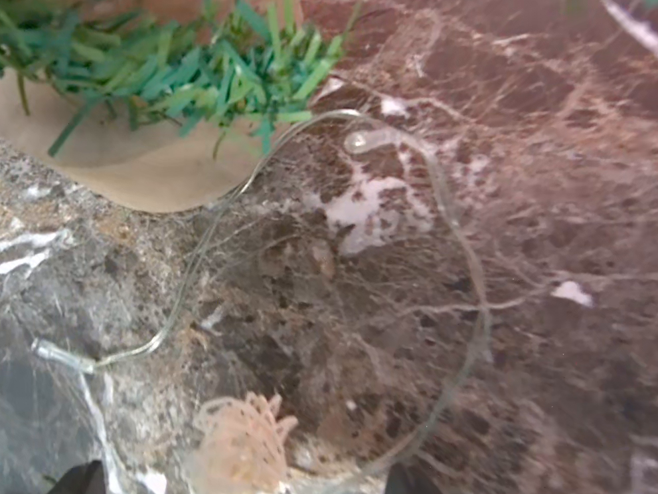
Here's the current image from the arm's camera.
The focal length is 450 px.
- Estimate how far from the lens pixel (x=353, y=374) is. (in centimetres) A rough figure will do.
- About 15 cm from the camera.
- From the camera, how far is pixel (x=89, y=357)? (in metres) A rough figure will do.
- Roughly 0.16 m.
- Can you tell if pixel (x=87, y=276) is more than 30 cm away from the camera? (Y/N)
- N
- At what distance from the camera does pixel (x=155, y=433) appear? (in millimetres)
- 149 mm or so.
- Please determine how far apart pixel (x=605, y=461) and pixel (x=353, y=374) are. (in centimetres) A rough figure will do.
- Close to 7 cm.
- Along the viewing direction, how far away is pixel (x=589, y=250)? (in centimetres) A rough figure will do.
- Roughly 14 cm from the viewpoint.
